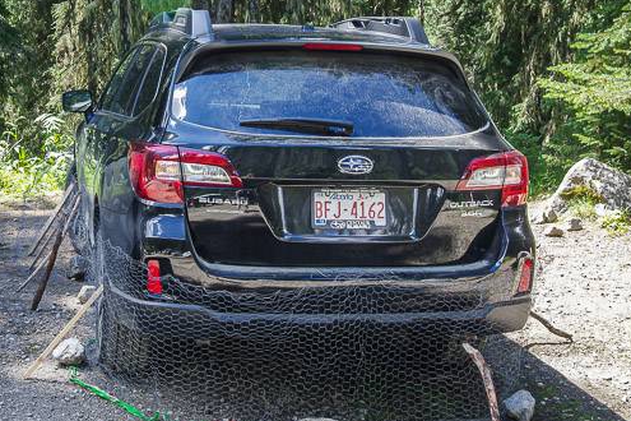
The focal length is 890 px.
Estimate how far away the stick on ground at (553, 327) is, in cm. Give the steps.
Opposite edges: (529, 312), (573, 341)
True size ~ 32.5 cm
Apparent size = sqrt((573 - 529)**2 + (341 - 312)**2) = 53 px
Depth = focal length * true size / apparent size = 890 * 32.5 / 53 = 545.8 cm
